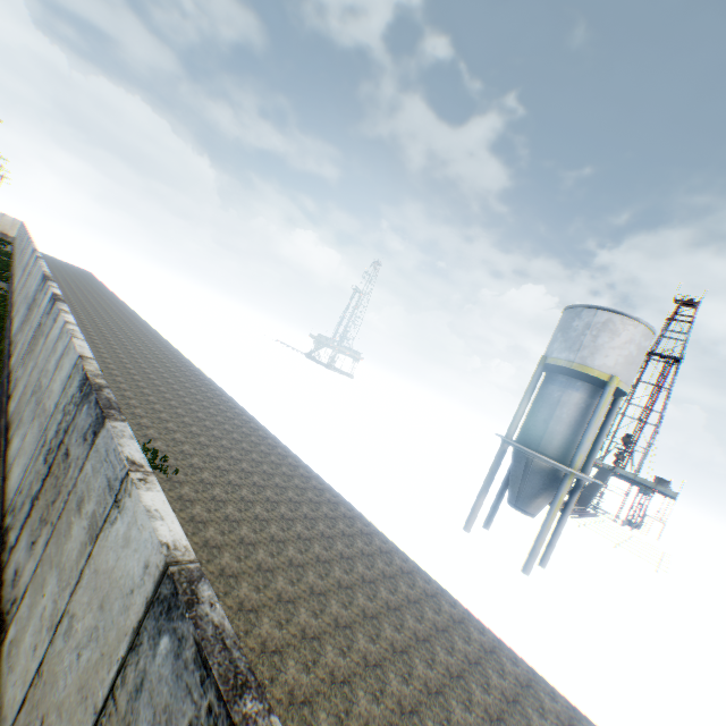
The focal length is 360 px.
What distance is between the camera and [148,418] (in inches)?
573

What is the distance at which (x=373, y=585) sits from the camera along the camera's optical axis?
33.6 feet

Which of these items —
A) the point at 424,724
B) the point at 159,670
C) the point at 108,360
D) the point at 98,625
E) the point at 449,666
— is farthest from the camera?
the point at 108,360

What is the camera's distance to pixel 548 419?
17.6m

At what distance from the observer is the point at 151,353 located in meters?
25.7

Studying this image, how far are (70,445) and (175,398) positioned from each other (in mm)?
14880

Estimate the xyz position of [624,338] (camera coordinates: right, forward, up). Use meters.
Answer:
(11.98, 16.62, 1.12)

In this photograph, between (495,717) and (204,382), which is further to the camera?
(204,382)

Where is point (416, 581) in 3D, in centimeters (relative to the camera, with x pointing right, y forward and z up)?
(171, 1152, -693)

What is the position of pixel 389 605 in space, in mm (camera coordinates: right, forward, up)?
(712, 9695, -6469)

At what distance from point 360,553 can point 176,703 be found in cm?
1062

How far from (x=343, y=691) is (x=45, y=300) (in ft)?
41.1

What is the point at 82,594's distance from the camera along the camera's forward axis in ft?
10.3

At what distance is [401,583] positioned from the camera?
11.0 m

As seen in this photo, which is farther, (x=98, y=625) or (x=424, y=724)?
(x=424, y=724)

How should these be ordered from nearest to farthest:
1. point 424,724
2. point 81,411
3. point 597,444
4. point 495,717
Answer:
point 81,411, point 424,724, point 495,717, point 597,444

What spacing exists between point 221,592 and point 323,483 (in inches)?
340

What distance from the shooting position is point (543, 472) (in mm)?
17344

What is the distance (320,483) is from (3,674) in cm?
1245

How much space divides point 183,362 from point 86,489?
85.2 ft

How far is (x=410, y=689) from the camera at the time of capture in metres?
7.32

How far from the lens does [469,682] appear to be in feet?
27.0
